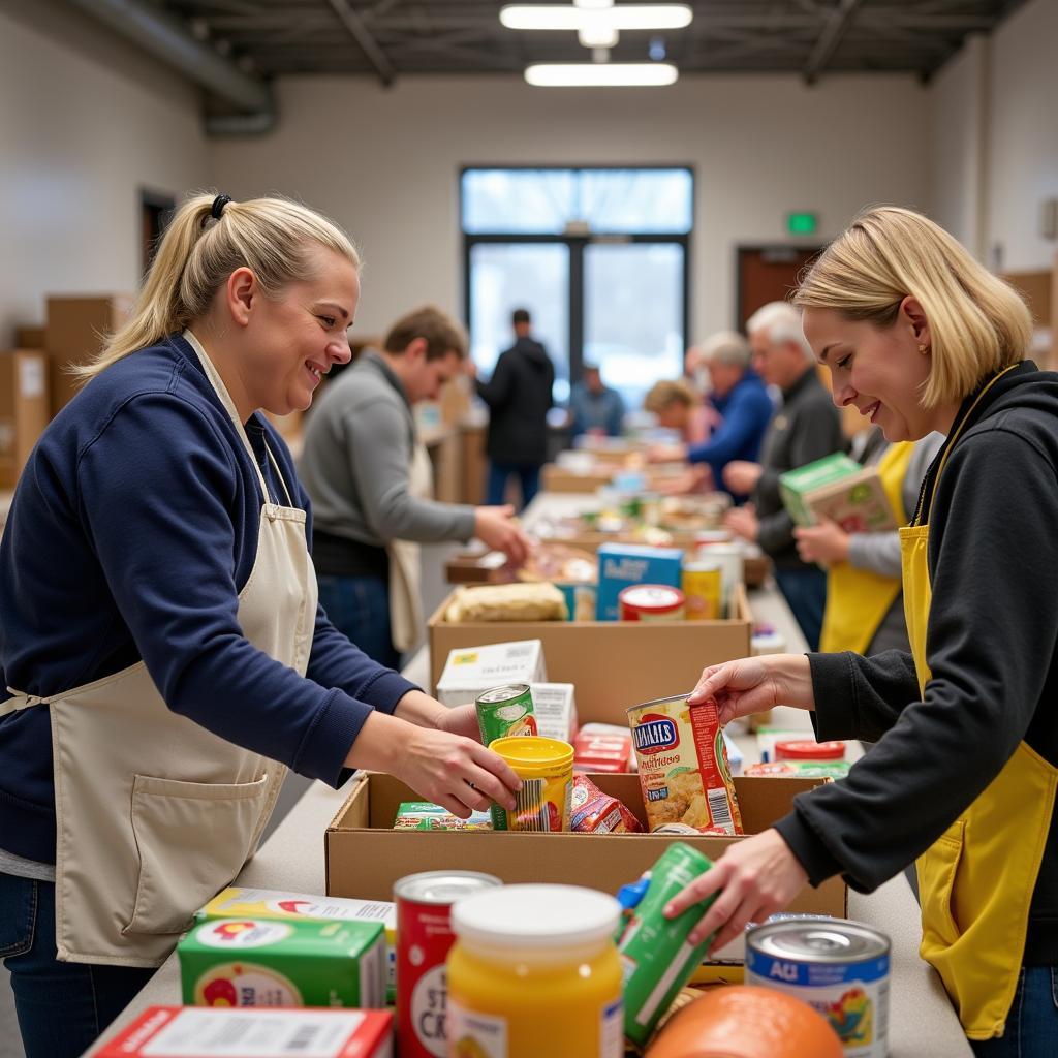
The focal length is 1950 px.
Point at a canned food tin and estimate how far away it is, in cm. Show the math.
Location: (661, 942)
Edge pixels: (635, 1043), (682, 843)
Span in pixels = √((682 − 635)² + (1043 − 843)²) = 205 px
Actual span ≈ 15.9 cm
Distance from the camera = focal length × actual span ÷ span in pixels = 1950 × 15.9 ÷ 205 = 151.2 cm
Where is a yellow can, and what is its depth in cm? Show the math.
Location: (536, 783)
Edge pixels: (535, 831), (537, 736)
Span in pixels = √((537 − 535)² + (831 − 736)²) = 95 px
Actual span ≈ 8.6 cm
Distance from the camera = focal length × actual span ÷ span in pixels = 1950 × 8.6 ÷ 95 = 176.5 cm
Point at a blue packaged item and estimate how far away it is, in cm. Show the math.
Location: (632, 572)
Edge pixels: (599, 589), (679, 550)
Span in pixels = √((679 − 599)² + (589 − 550)²) = 89 px
Actual span ≈ 12.2 cm
Distance from the camera = focal length × actual span ÷ span in pixels = 1950 × 12.2 ÷ 89 = 267.3 cm
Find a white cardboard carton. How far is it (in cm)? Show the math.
Location: (490, 668)
Edge pixels: (437, 685), (542, 654)
Span in pixels = √((542 − 437)² + (685 − 654)²) = 109 px
Actual span ≈ 12.8 cm
Distance from the camera = focal length × actual span ÷ span in pixels = 1950 × 12.8 ÷ 109 = 229.0 cm
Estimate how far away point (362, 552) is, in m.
3.591
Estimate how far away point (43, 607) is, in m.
1.788
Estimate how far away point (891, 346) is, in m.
1.765
